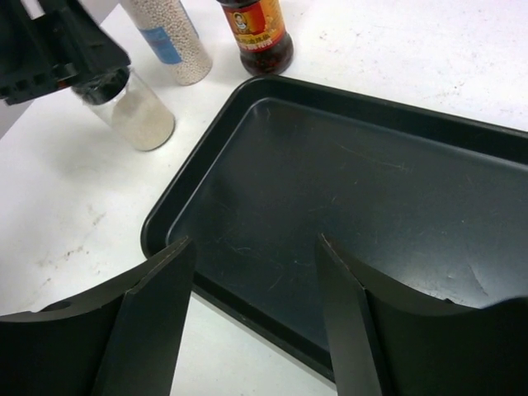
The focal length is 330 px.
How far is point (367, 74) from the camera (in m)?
0.358
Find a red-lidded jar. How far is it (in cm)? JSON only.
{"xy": [256, 21], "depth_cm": 33.1}
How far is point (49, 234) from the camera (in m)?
0.391
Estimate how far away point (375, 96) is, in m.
0.313
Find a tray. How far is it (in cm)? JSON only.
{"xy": [421, 190], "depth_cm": 28.6}
